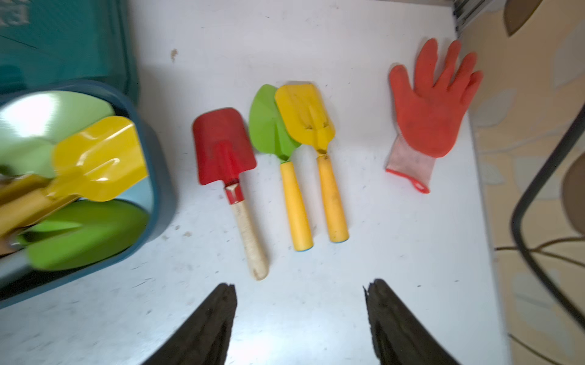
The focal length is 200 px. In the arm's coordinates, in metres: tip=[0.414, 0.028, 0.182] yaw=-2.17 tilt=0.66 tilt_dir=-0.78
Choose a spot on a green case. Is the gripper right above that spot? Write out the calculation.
Green case: at (63, 40)
Spot straight below the gripper: (279, 246)
Gap right in the picture ≈ -0.225 m
Gap up in the picture ≈ 0.194 m
Picture right, in the arm's axes = (cos(yaw), sin(yaw)) = (cos(-2.17), sin(-2.17)) = (-0.564, -0.826)
Picture up, in the arm's axes = (-sin(yaw), cos(yaw)) = (0.826, -0.564)
Move = gap right × picture right + gap up × picture up = -0.225 × (-0.564, -0.826) + 0.194 × (0.826, -0.564) = (0.287, 0.076) m
Goal = tip + move = (0.414, 0.028) + (0.287, 0.076) = (0.701, 0.104) m
Length of the move = √(0.287² + 0.076²) = 0.297 m
Lined up (within 0.02 m)? 0.297 ≥ 0.02, so no
